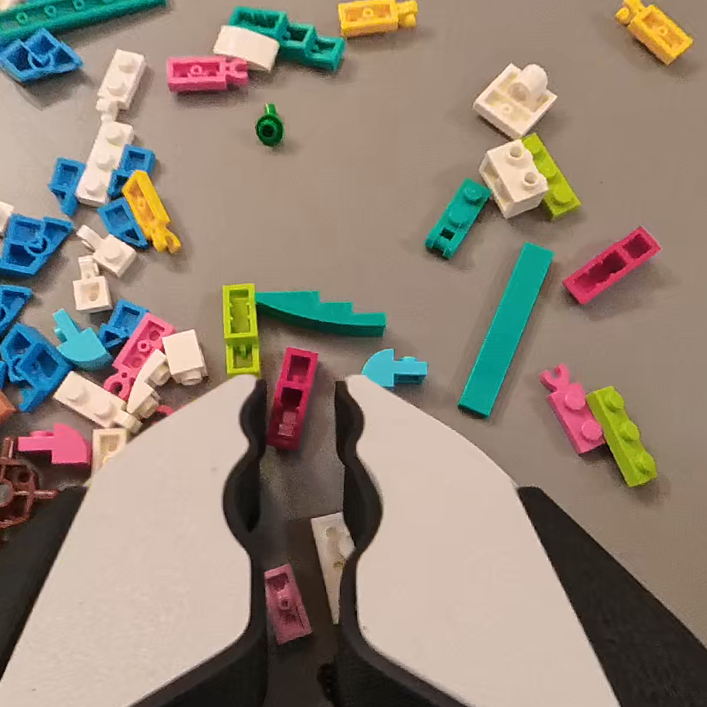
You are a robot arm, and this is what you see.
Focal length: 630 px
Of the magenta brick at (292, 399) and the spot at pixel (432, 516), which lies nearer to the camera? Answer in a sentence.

Out of the magenta brick at (292, 399) and the spot at pixel (432, 516), closest to the camera is the spot at pixel (432, 516).

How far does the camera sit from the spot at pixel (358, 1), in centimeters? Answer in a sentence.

The spot at pixel (358, 1) appears at a camera distance of 19.0 cm.

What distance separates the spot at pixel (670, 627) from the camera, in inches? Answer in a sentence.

The distance between the lens and the spot at pixel (670, 627) is 2.9 in.

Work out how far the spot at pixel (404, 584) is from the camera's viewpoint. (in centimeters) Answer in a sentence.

Relative to the camera, the spot at pixel (404, 584) sits at a depth of 7.7 cm.

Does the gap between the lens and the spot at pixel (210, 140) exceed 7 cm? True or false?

true

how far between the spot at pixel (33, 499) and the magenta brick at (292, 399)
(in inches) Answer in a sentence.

Going straight from the spot at pixel (33, 499) to the magenta brick at (292, 399) covers 2.5 in.

